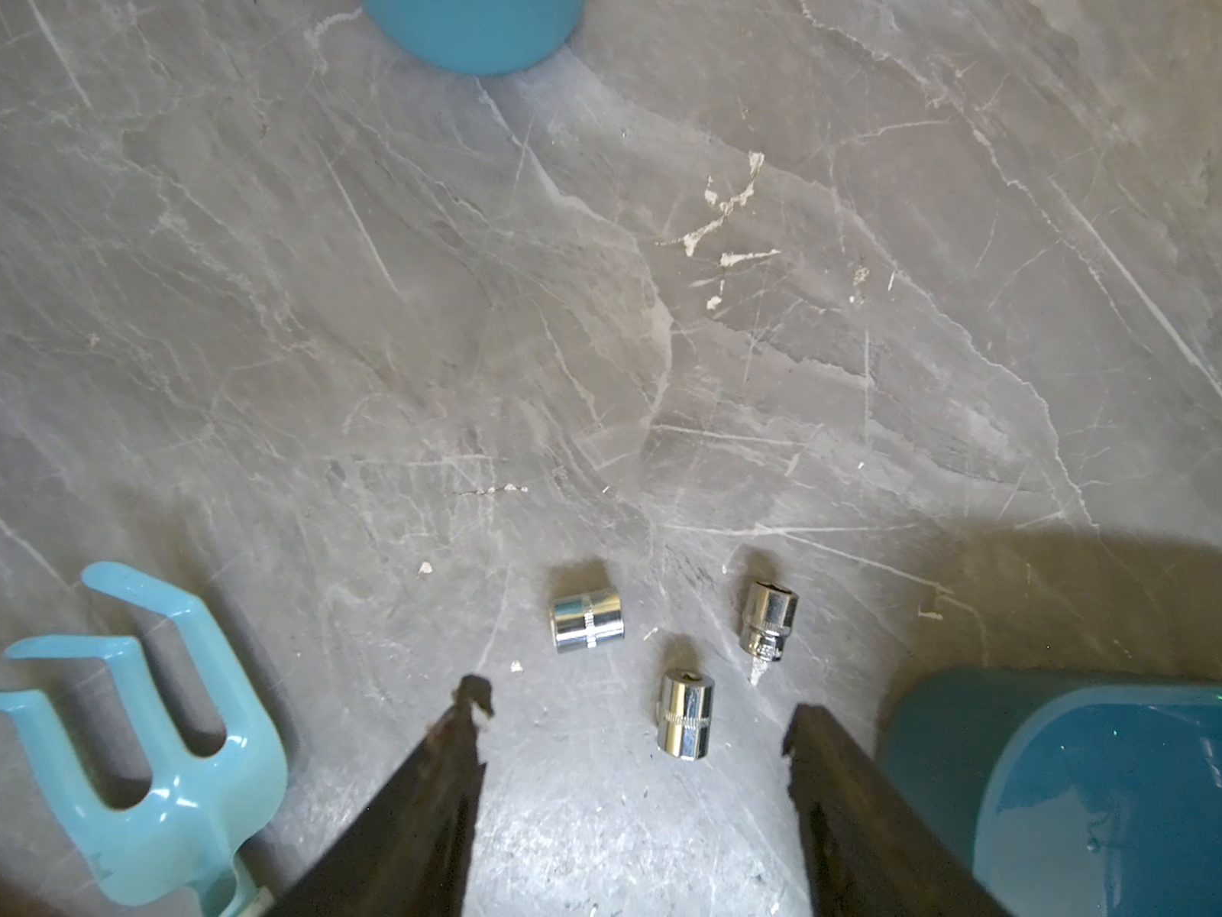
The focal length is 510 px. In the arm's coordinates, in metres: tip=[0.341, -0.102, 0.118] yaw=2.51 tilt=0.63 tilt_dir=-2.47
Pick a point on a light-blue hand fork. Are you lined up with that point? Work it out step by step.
Light-blue hand fork: pixel (164, 845)
Going straight down, the gripper lands at: (579, 630)
Error right in the picture: about -0.134 m
Error up in the picture: about -0.061 m
Picture right, in the arm's axes = (cos(yaw), sin(yaw)) = (cos(2.51), sin(2.51)) = (-0.807, 0.590)
Picture up, in the arm's axes = (-sin(yaw), cos(yaw)) = (-0.590, -0.807)
Move = error right * picture right + error up * picture up = -0.134 * (-0.807, 0.590) + (-0.061) * (-0.590, -0.807) = (0.144, -0.030) m
Goal = tip + move = (0.341, -0.102) + (0.144, -0.030) = (0.485, -0.132) m
Length of the move = sqrt(0.144^2 + (-0.030)^2) = 0.147 m
Lined up (within 0.02 m)? 0.147 >= 0.02, so no
